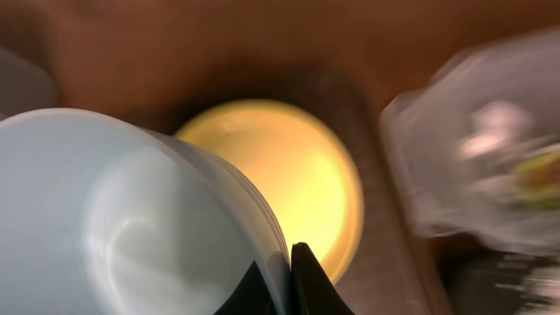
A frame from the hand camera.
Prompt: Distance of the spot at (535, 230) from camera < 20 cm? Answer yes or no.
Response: No

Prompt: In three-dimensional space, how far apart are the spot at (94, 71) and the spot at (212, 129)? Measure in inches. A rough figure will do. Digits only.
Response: 6

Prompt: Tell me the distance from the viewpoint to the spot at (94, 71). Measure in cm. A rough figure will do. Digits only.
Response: 29

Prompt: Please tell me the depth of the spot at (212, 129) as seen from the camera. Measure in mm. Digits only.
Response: 275

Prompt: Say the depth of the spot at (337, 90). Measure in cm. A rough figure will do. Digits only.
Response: 31

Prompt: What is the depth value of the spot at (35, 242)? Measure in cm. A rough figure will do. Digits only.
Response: 11

